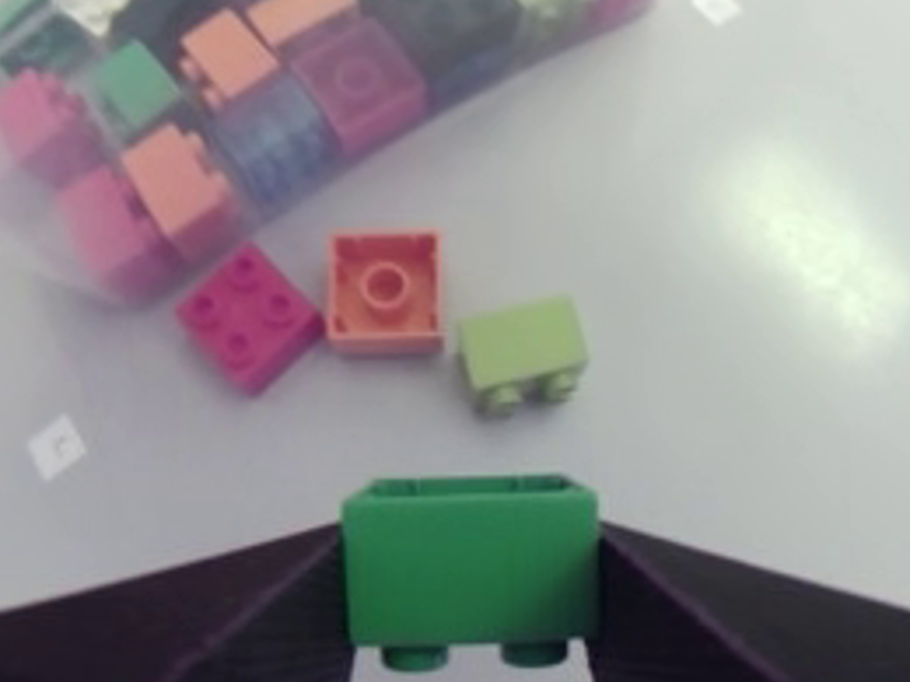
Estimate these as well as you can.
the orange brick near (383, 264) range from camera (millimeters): 222
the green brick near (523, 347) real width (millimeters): 31
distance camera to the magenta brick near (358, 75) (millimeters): 201
